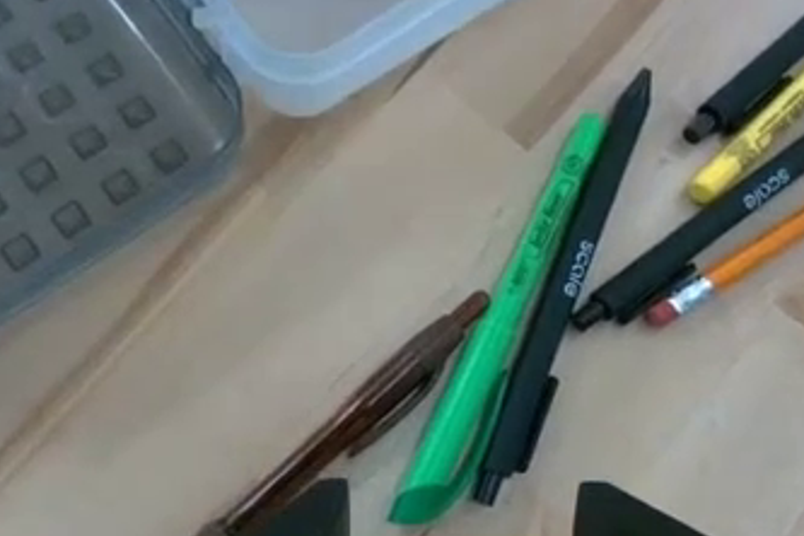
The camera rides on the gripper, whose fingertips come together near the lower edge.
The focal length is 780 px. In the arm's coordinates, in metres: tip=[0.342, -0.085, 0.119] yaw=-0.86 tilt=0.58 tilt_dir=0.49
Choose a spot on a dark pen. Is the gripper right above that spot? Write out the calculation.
Dark pen: pixel (534, 385)
Where the gripper would land: (372, 531)
Offset right in the picture ≈ 0.047 m
Offset up in the picture ≈ 0.042 m
Picture right, in the arm's axes = (cos(yaw), sin(yaw)) = (cos(-0.86), sin(-0.86)) = (0.652, -0.758)
Picture up, in the arm's axes = (-sin(yaw), cos(yaw)) = (0.758, 0.652)
Move = offset right * picture right + offset up * picture up = 0.047 * (0.652, -0.758) + 0.042 * (0.758, 0.652) = (0.062, -0.008) m
New position = tip + move = (0.342, -0.085) + (0.062, -0.008) = (0.404, -0.093) m
Distance to move = sqrt(0.062^2 + (-0.008)^2) = 0.063 m
Lined up (within 0.02 m)? 0.063 >= 0.02, so no
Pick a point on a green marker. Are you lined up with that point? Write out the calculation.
Green marker: pixel (443, 469)
Where the gripper would land: (372, 531)
Offset right in the picture ≈ 0.019 m
Offset up in the picture ≈ 0.016 m
Picture right, in the arm's axes = (cos(yaw), sin(yaw)) = (cos(-0.86), sin(-0.86)) = (0.652, -0.758)
Picture up, in the arm's axes = (-sin(yaw), cos(yaw)) = (0.758, 0.652)
Move = offset right * picture right + offset up * picture up = 0.019 * (0.652, -0.758) + 0.016 * (0.758, 0.652) = (0.025, -0.004) m
New position = tip + move = (0.342, -0.085) + (0.025, -0.004) = (0.367, -0.089) m
Distance to move = sqrt(0.025^2 + (-0.004)^2) = 0.025 m
Lined up (within 0.02 m)? 0.025 >= 0.02, so no
